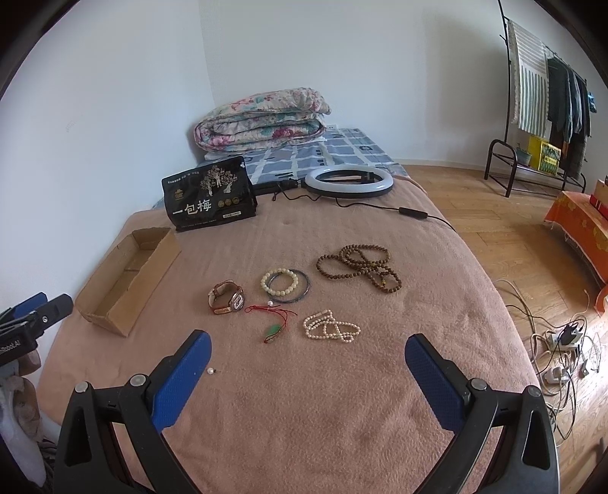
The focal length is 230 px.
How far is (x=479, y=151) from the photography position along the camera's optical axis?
4.786 ft

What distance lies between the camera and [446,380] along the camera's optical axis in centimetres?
6.6

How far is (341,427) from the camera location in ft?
0.682

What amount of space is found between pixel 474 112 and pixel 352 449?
2237 mm

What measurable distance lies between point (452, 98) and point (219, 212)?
1910 mm

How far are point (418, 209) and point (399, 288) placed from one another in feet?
0.908

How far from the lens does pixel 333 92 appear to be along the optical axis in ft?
4.282

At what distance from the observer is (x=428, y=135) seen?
4.779 feet

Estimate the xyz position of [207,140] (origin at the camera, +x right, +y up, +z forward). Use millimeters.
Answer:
(-541, 681, 1074)

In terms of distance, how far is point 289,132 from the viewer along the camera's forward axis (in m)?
1.110

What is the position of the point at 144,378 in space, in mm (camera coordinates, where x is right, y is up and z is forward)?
(-59, -42, 63)

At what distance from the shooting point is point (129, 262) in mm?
473

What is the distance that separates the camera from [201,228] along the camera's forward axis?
1.831ft

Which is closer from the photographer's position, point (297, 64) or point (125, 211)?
point (125, 211)

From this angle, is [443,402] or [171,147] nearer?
[443,402]

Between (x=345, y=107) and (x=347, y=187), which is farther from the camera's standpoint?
(x=345, y=107)

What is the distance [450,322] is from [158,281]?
53.2 centimetres

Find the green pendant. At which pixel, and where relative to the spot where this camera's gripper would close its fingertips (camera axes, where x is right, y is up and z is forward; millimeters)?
(274,331), offset (-44, -58, 184)
